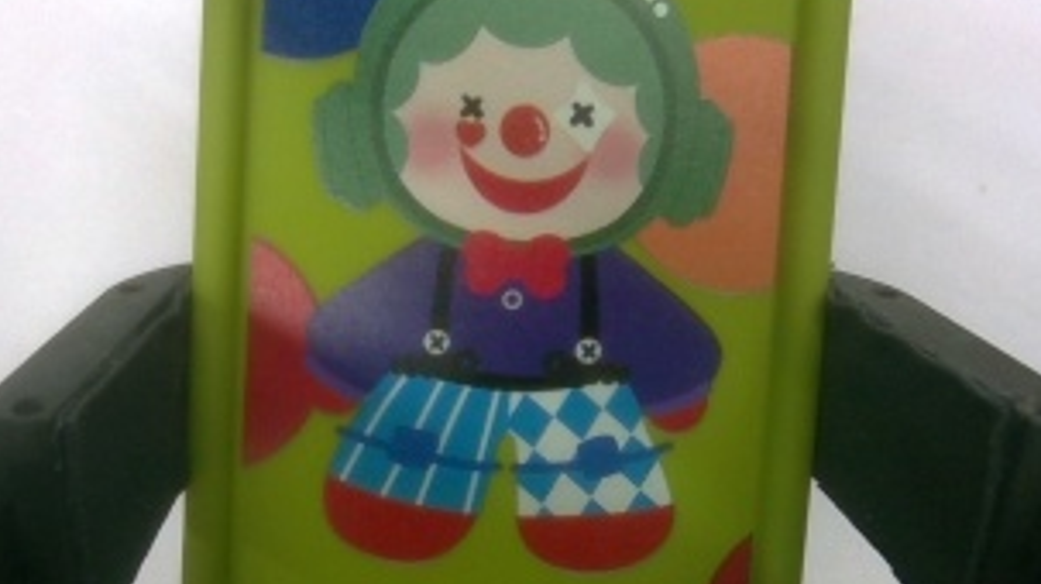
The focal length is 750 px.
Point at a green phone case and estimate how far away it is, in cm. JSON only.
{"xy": [527, 18], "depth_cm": 7.7}
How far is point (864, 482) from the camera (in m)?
0.08
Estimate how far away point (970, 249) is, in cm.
18.1
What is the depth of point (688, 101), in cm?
7.8
